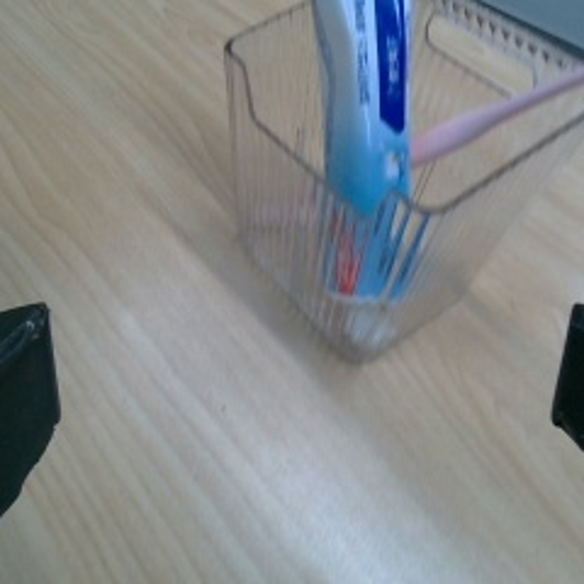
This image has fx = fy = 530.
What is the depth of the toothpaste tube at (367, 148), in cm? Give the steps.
True size ≈ 3.0 cm
Edges: (327, 148), (407, 148)
Size in the image = 407 - 327 = 80 px
Depth = focal length · true size / size in the image = 530 · 3.0 / 80 = 19.9 cm
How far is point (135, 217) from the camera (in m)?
0.288
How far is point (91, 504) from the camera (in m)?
0.203
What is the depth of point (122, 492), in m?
0.205
